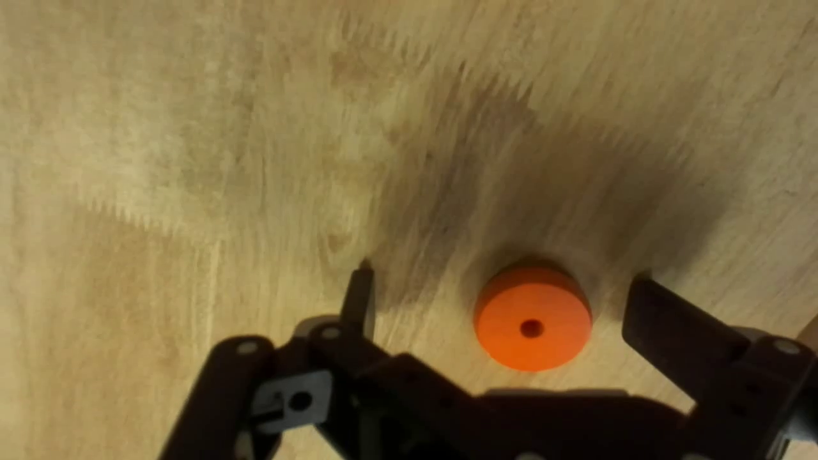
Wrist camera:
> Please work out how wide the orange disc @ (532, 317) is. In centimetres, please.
My estimate is 3.5 centimetres.
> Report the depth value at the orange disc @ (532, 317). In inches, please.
The camera is 5.8 inches from the orange disc @ (532, 317).
